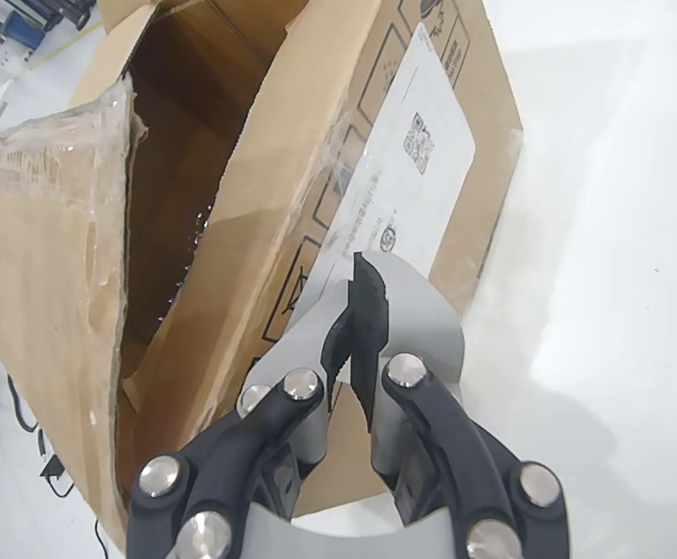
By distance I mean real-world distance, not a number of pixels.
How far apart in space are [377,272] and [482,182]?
5.18 inches

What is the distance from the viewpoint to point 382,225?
147 millimetres

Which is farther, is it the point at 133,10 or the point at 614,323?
the point at 133,10

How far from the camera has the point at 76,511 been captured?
55.42 inches

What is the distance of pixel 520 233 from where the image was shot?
0.23 m

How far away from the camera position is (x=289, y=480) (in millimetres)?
84

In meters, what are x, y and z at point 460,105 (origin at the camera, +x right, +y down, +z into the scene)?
(0.055, -0.080, 0.172)

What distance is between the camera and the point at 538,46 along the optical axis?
25.6cm

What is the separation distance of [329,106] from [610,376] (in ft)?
0.60

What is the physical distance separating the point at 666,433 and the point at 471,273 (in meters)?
0.12

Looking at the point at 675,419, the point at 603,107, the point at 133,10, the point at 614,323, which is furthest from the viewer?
the point at 133,10

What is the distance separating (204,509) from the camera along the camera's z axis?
62 mm

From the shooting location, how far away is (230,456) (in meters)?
0.07

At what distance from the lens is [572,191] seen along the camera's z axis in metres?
0.22

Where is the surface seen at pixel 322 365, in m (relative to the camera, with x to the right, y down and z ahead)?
(-0.005, 0.021, 0.094)

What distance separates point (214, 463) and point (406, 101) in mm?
133

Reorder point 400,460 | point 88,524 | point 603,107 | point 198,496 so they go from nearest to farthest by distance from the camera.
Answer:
point 198,496, point 400,460, point 603,107, point 88,524

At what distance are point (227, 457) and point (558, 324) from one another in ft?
0.62

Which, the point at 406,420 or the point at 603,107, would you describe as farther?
the point at 603,107

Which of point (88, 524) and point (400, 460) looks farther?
point (88, 524)

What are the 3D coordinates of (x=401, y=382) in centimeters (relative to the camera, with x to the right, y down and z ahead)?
(1.3, 2.2, 8.2)

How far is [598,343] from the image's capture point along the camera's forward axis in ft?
0.61

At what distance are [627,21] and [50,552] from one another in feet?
7.04
